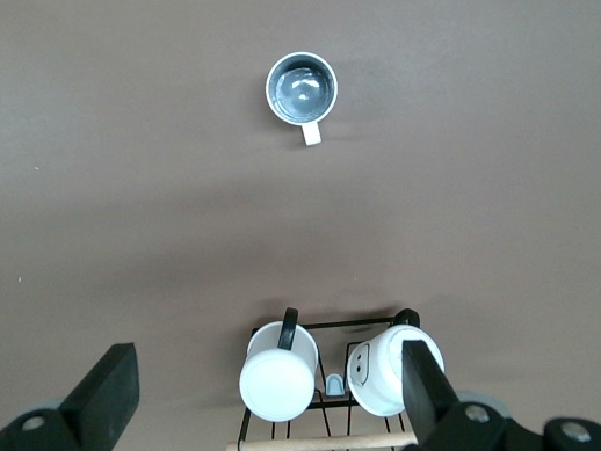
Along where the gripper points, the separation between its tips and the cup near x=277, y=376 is 317 millimeters.
